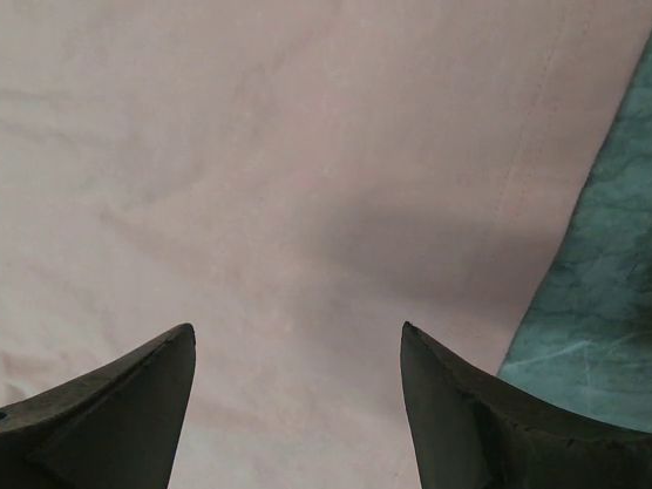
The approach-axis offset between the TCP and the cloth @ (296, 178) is 6 centimeters.
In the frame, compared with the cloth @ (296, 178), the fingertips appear lower.
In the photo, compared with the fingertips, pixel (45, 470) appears lower.
